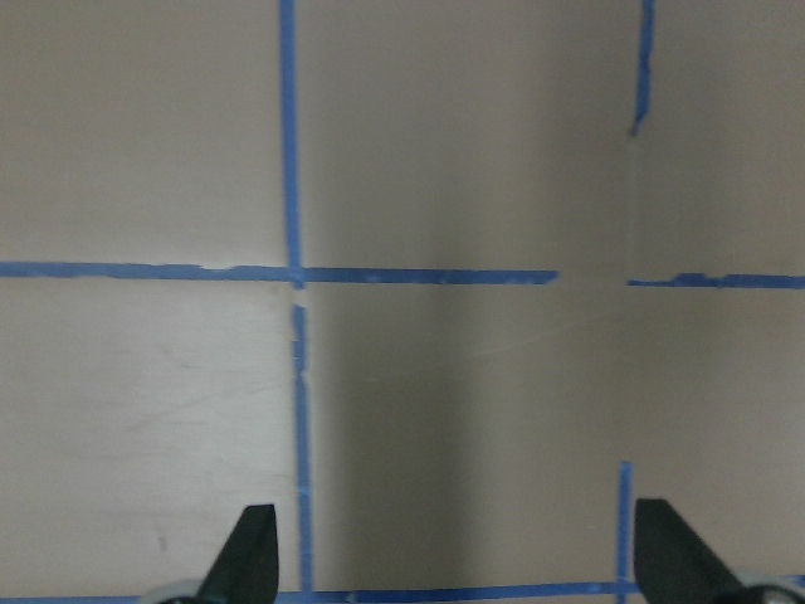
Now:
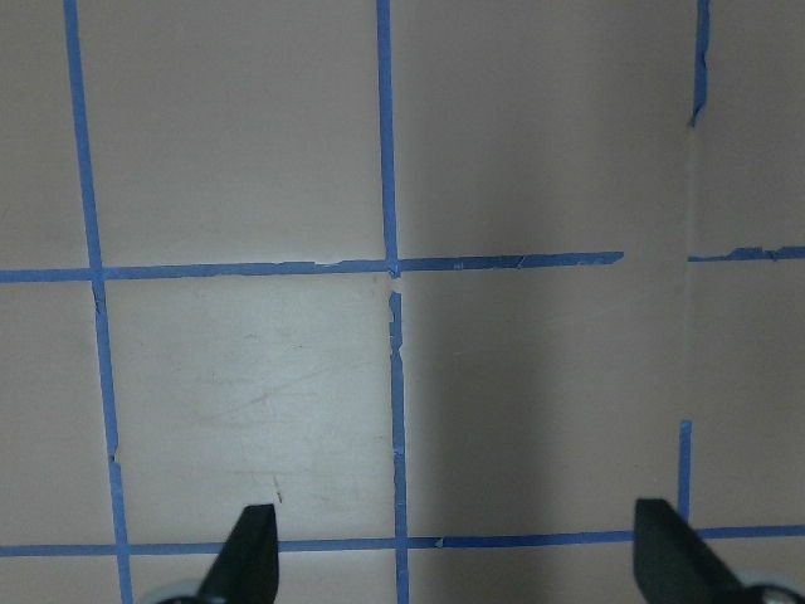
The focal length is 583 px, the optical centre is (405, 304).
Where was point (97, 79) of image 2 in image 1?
out of view
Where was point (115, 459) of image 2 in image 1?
out of view
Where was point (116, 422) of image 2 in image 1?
out of view
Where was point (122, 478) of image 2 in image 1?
out of view
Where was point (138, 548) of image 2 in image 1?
out of view
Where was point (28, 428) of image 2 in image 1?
out of view
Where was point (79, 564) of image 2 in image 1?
out of view
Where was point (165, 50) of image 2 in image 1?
out of view
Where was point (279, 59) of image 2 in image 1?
out of view
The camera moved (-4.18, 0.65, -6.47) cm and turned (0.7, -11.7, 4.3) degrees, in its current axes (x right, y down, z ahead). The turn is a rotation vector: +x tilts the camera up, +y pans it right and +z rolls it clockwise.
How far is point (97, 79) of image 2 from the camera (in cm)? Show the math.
Match in image 1: out of view, so can't triangulate
Depth by eye ~ 45.3 cm
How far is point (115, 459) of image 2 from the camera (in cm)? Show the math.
Match in image 1: out of view, so can't triangulate
Depth by eye ~ 49.4 cm
